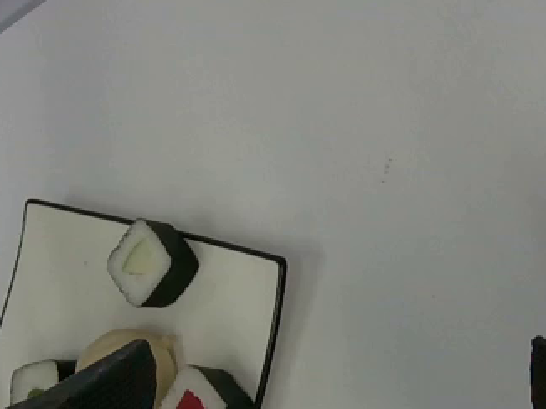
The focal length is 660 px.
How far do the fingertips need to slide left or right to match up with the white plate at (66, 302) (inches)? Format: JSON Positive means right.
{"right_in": -7.1}

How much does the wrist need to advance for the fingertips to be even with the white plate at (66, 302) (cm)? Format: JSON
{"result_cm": 17.6}

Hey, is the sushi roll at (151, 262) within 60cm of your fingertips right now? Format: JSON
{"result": true}

